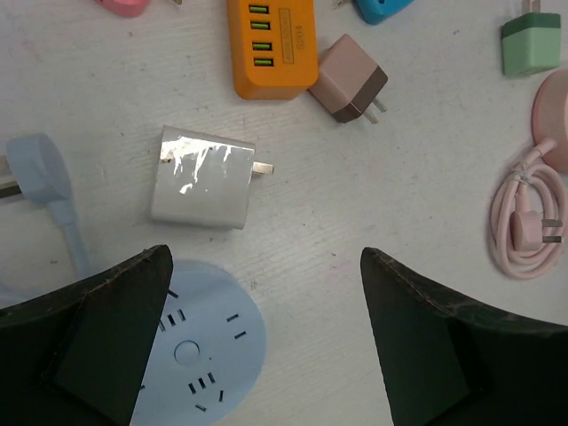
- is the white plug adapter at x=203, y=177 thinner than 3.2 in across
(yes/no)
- yes
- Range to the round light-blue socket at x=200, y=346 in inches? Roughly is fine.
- around 8 in
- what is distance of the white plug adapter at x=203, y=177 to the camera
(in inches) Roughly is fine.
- around 8 in
